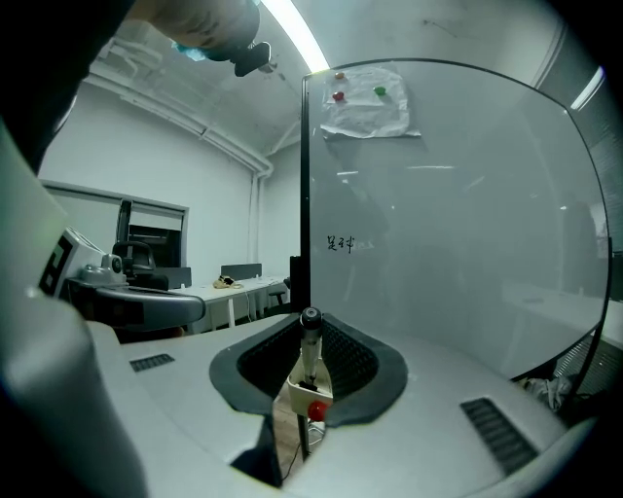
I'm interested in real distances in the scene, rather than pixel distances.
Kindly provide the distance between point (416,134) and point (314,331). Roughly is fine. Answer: roughly 36 centimeters
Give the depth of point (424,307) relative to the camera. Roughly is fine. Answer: Looks like 20 centimeters.
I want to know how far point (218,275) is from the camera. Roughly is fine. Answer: The depth is 194 centimeters.
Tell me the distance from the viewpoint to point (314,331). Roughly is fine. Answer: The camera is 10 centimeters from point (314,331).
